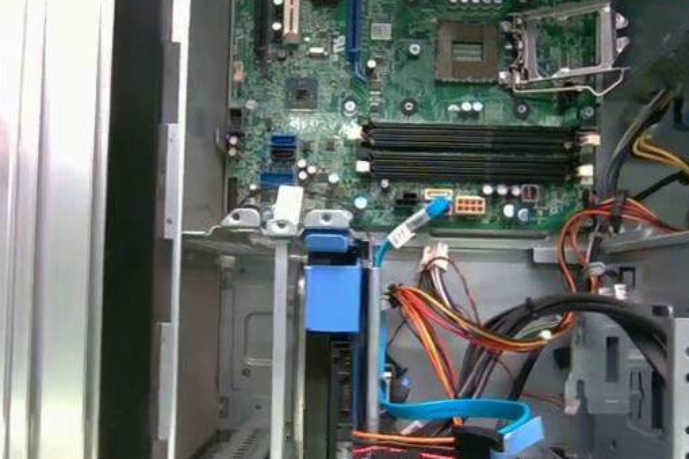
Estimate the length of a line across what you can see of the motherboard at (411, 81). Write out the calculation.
Physical size ≈ 22.6 cm
Edges: (230, 78), (574, 85)
Size in the image = √((574 − 230)² + (85 − 78)²) = 344 px
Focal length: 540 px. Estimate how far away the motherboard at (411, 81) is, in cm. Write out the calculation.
Depth = focal length × physical size ÷ size in the image = 540 × 22.6 ÷ 344 = 35.5 cm
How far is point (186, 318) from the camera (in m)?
0.29
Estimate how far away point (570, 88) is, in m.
0.34
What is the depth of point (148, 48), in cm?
20.1
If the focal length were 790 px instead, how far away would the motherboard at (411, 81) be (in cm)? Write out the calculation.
Depth = focal length × physical size ÷ size in the image = 790 × 22.6 ÷ 344 = 51.9 cm
